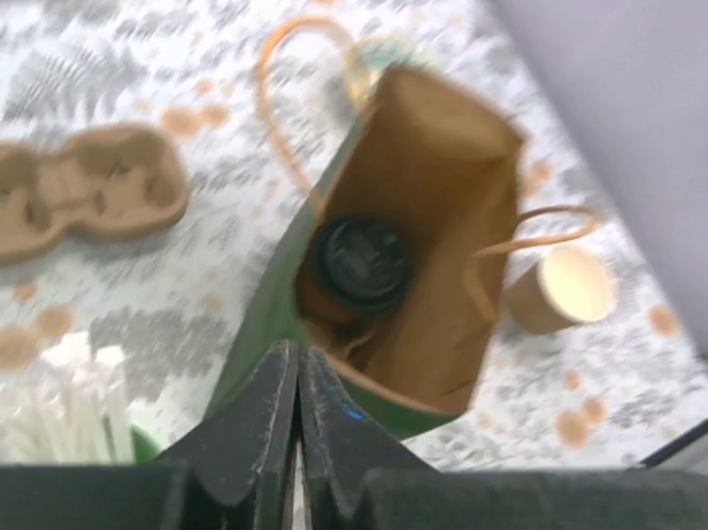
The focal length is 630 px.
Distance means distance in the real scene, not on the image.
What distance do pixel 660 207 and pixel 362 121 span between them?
0.582 m

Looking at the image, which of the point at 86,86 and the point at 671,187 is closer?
the point at 86,86

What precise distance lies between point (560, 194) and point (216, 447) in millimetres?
810

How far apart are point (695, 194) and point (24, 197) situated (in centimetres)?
75.7

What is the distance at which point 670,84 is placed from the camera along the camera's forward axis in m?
0.798

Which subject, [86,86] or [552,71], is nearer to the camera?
[86,86]

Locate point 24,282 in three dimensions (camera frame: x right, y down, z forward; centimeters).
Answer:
(-29.1, 1.5, 53.5)

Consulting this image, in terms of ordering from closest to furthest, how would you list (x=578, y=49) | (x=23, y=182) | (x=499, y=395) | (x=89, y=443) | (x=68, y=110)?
(x=89, y=443)
(x=23, y=182)
(x=68, y=110)
(x=499, y=395)
(x=578, y=49)

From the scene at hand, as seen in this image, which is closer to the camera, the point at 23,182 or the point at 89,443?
the point at 89,443

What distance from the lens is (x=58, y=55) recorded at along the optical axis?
64.0 centimetres

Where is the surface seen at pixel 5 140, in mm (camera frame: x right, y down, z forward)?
(-299, -107, 521)

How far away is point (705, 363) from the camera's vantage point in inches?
32.22

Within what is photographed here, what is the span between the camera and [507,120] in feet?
1.482

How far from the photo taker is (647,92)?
0.823m

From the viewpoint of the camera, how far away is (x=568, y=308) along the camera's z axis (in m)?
0.641

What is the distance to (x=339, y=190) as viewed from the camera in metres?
0.537

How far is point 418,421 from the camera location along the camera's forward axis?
0.355 meters

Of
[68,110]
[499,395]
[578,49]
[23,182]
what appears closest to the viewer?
[23,182]

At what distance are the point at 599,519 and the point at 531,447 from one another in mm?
678

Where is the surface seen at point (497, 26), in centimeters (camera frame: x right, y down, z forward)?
(20.3, -34.0, 92.8)

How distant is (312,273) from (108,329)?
0.192m

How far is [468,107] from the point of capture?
45.2 cm
